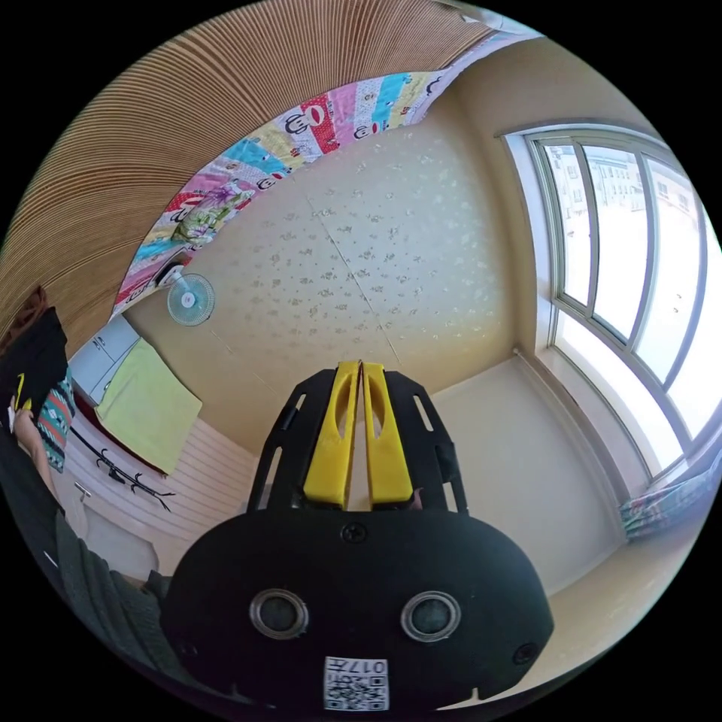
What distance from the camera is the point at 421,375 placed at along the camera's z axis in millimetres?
2347
